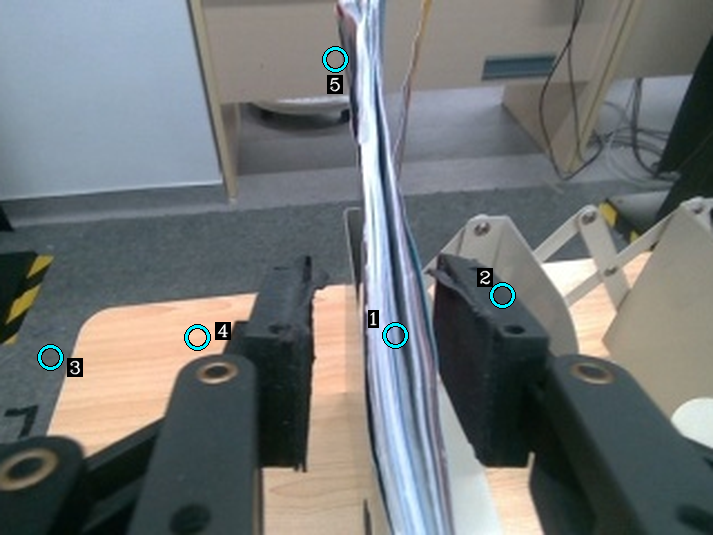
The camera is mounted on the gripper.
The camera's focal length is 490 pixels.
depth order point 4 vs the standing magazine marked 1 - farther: point 4
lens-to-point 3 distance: 45.5 inches
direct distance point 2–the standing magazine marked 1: 1.0 inches
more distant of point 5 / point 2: point 5
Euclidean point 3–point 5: 43.3 inches
